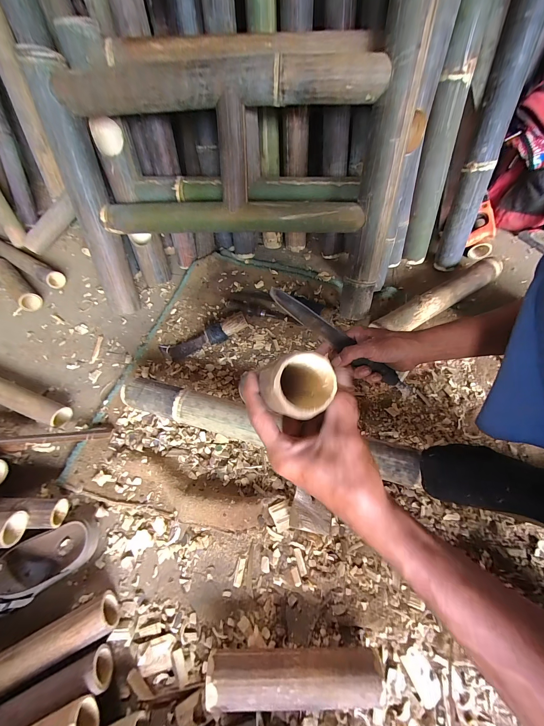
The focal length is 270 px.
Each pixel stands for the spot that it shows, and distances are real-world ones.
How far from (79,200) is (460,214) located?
895 mm

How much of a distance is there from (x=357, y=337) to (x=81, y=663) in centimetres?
65.1

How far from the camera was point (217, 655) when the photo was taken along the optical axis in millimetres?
394

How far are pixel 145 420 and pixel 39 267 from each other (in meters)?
0.62

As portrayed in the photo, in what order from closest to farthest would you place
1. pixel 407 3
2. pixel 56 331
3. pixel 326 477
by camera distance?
pixel 326 477 < pixel 407 3 < pixel 56 331

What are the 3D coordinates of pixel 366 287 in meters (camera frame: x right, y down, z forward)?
(0.226, -0.180, 0.647)

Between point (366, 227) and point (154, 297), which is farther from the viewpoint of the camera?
point (154, 297)

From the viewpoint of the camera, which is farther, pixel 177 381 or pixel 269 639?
pixel 177 381

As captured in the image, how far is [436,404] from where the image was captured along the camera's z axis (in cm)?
60.3

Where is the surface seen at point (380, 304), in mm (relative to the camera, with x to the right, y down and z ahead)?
(290, -156, 723)

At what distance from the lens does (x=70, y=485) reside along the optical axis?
55.7 cm

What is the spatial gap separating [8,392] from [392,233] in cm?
97.8

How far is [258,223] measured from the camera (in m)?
0.59

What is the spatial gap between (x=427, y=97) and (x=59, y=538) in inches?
42.56

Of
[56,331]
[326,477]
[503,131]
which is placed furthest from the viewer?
[56,331]

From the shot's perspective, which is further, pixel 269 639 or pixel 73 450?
pixel 73 450

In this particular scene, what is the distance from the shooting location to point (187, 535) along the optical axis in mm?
508

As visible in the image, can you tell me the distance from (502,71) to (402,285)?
1.414 feet

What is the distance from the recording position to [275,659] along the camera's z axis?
0.39 metres

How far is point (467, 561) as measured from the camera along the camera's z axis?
0.22m

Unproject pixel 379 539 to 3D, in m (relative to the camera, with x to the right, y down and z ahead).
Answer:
(0.086, 0.141, 0.216)

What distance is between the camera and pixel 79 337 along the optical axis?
74.2 centimetres

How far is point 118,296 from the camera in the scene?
2.312 feet
